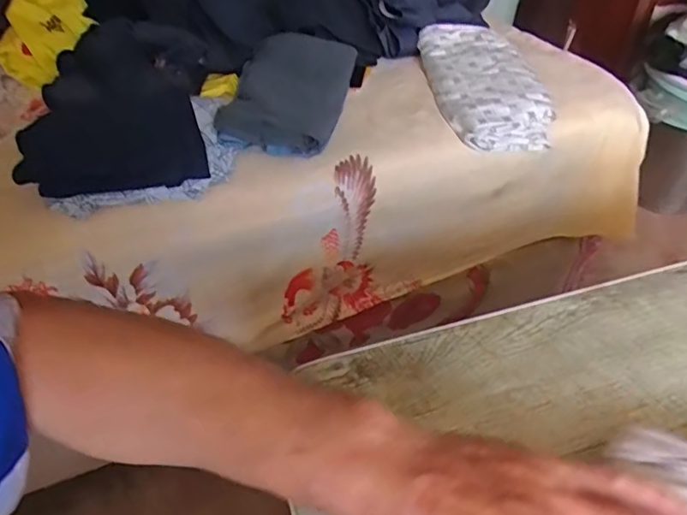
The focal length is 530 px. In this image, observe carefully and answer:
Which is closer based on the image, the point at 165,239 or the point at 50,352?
the point at 50,352

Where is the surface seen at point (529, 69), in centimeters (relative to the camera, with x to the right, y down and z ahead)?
(27.1, -27.3, 76.3)

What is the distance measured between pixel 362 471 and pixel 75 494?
825 mm

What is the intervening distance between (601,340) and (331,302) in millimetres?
448

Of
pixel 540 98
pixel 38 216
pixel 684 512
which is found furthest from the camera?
pixel 540 98

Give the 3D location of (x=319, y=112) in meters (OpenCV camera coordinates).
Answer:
(-0.033, -0.198, 0.716)

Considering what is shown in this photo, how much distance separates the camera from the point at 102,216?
64.4 centimetres

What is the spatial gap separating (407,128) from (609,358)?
0.445m

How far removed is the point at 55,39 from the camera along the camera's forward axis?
913 mm

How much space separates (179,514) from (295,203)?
0.579m

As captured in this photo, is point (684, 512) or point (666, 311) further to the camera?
point (666, 311)

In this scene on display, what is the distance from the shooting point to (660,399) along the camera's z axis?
0.356 meters

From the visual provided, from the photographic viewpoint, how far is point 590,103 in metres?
0.771

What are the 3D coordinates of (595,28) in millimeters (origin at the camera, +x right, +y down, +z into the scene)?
(903, -820, 1879)

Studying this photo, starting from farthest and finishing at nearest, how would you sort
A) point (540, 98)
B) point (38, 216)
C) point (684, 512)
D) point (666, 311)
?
point (540, 98) → point (38, 216) → point (666, 311) → point (684, 512)

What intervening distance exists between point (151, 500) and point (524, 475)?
0.816 metres

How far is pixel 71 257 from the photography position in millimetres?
665

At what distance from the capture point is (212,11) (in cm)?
73.1

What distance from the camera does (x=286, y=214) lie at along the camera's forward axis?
0.680 meters

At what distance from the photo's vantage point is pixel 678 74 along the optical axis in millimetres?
1220

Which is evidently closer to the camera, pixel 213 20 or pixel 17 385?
pixel 17 385

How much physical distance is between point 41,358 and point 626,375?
0.369m

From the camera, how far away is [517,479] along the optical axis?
245 mm
